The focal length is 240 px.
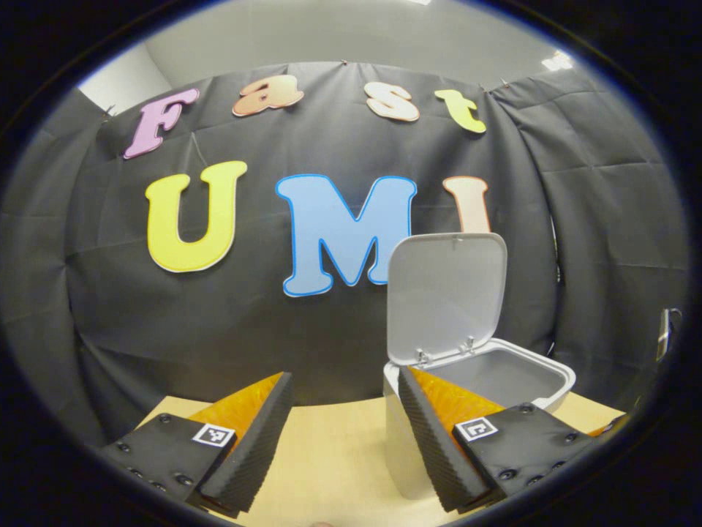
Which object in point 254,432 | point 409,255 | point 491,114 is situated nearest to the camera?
point 254,432

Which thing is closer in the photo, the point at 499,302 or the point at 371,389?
the point at 499,302

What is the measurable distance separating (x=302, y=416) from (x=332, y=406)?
95 mm

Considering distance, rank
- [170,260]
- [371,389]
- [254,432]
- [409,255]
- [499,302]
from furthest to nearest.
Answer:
1. [371,389]
2. [170,260]
3. [499,302]
4. [409,255]
5. [254,432]

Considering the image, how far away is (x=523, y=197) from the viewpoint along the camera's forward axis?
763 millimetres

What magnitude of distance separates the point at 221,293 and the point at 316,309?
263mm

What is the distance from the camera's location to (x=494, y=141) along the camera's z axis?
756 millimetres

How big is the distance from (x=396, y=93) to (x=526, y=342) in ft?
4.194

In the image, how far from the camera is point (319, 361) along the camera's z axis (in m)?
0.593

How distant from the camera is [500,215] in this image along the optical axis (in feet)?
2.386

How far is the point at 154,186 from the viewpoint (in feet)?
1.681

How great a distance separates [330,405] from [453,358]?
0.411m

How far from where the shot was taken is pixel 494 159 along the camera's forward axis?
0.744 metres

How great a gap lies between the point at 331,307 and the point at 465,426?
55.5cm

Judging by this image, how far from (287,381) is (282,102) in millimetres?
885

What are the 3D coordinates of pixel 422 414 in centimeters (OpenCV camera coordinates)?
(3.4, 7.8, 8.2)

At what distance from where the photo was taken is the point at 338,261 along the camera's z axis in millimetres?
609

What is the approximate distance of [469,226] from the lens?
2.278 ft

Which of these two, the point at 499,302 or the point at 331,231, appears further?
the point at 331,231

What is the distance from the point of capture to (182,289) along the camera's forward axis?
529mm

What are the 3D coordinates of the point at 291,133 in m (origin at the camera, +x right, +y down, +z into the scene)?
(-0.178, -0.457, 0.604)

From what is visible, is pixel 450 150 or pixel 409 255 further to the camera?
pixel 450 150

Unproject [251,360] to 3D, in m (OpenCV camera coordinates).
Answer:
(-0.273, 0.306, 0.558)
